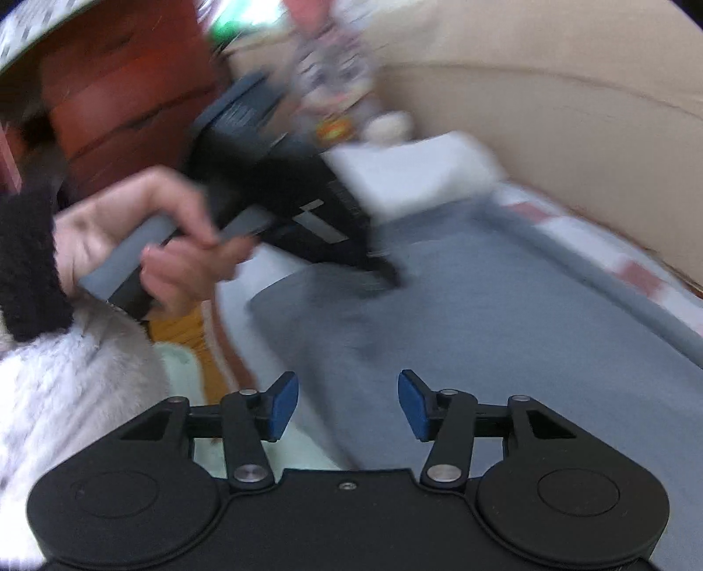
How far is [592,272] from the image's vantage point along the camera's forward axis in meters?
0.29

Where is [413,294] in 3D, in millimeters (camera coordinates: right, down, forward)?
(66, -11, 327)

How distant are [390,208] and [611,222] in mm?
341

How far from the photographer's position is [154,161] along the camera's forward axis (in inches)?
21.22

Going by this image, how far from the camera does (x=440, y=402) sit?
9.6 centimetres

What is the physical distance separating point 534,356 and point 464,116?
1.571 ft

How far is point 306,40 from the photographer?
48.8 centimetres

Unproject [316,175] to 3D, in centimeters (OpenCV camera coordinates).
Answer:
(-2.0, -8.1, 19.6)

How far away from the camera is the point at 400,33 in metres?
0.50

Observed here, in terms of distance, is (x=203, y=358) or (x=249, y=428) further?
(x=203, y=358)

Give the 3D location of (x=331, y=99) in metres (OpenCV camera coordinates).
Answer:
(-0.032, -0.423, 0.590)

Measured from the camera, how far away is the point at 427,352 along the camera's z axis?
27.4 centimetres

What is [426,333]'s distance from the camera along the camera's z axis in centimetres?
28.9

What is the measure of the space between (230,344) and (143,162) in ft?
1.53

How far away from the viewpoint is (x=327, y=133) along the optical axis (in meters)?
0.63

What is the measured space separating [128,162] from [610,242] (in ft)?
2.72

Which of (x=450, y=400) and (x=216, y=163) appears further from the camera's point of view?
(x=216, y=163)

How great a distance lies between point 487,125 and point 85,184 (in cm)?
76.4

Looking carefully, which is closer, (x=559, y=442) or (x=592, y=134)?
(x=559, y=442)

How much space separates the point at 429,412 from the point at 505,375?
179 millimetres

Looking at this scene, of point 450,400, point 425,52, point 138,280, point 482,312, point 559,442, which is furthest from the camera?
point 425,52

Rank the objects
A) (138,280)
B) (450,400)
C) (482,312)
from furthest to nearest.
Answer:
1. (482,312)
2. (138,280)
3. (450,400)

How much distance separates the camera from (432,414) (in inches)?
3.65
